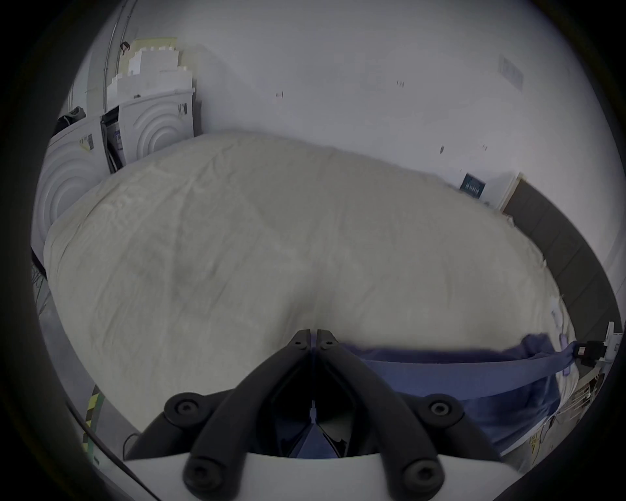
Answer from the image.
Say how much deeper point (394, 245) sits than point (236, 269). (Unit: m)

about 0.087 meters

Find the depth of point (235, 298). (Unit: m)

about 0.210 meters

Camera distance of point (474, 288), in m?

about 0.279 meters

